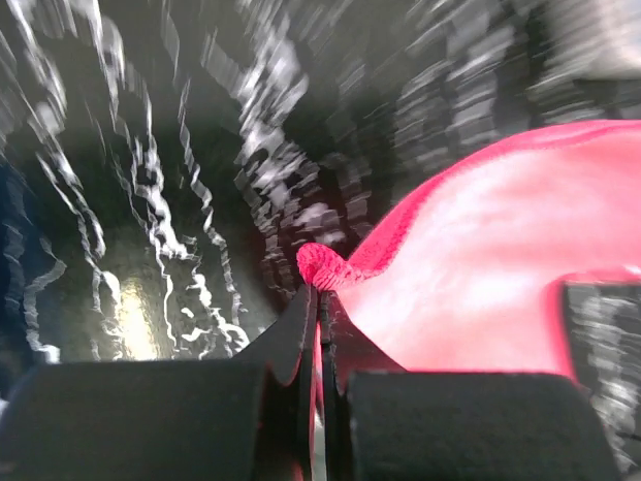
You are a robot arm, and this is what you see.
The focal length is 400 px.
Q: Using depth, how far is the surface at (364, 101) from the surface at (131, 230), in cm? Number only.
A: 23.8
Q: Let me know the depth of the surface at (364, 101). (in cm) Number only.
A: 38.0
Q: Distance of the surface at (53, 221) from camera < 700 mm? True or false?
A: True.
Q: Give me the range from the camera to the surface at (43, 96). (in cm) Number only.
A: 31.5
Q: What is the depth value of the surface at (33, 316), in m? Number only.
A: 0.320
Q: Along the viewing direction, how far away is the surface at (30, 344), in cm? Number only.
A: 32.0
